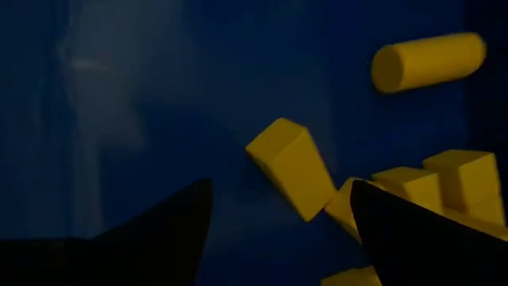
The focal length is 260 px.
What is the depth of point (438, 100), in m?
0.187
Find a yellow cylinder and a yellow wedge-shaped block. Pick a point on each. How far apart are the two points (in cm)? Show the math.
Yellow cylinder: at (415, 63), depth ~ 15.5 cm
Yellow wedge-shaped block: at (466, 168), depth ~ 15.6 cm
Gap in the image plane ~ 7.1 cm
Depth gap = 15.6 - 15.5 = 0.1 cm
Straight-line distance = sqrt(gap in the image plane**2 + depth gap**2) = sqrt(7.1**2 + 0.1**2) = 7.1 cm
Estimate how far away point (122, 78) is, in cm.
13.7
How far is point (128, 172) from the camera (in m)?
0.140
